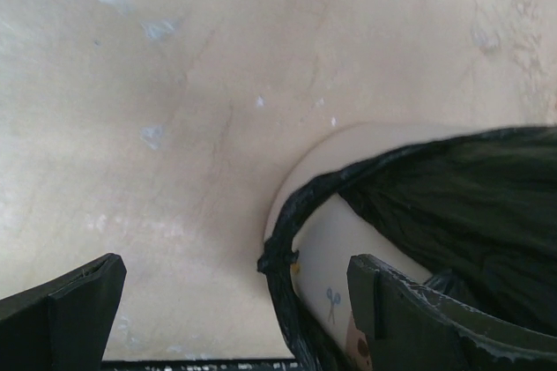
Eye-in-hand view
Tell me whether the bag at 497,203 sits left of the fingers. No
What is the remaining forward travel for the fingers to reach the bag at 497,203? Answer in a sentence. The bag at 497,203 lies ahead of the gripper tips, along the gripper axis, by 0.019 m.
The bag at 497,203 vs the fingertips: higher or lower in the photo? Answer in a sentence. The bag at 497,203 is higher in the photo.
